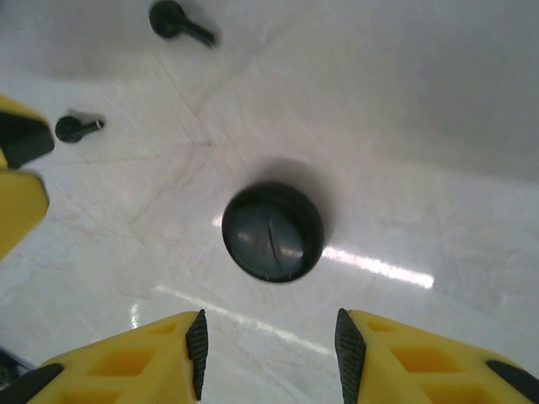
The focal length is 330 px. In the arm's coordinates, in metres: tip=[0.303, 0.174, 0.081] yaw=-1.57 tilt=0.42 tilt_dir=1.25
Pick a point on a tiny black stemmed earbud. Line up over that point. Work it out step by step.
Tiny black stemmed earbud: pixel (169, 21)
Spot straight below the gripper: (321, 245)
Error right in the picture ≈ -0.070 m
Error up in the picture ≈ 0.092 m
Picture right, in the arm's axes = (cos(yaw), sin(yaw)) = (cos(-1.57), sin(-1.57)) = (0.001, -1.000)
Picture up, in the arm's axes = (-sin(yaw), cos(yaw)) = (1.000, 0.001)
Move = error right × picture right + error up × picture up = -0.070 × (0.001, -1.000) + 0.092 × (1.000, 0.001) = (0.092, 0.070) m
Goal = tip + move = (0.303, 0.174) + (0.092, 0.070) = (0.395, 0.244) m
Distance to move = √(0.092² + 0.070²) = 0.116 m
Lined up before the move (within 0.02 m)? 0.116 ≥ 0.02, so no
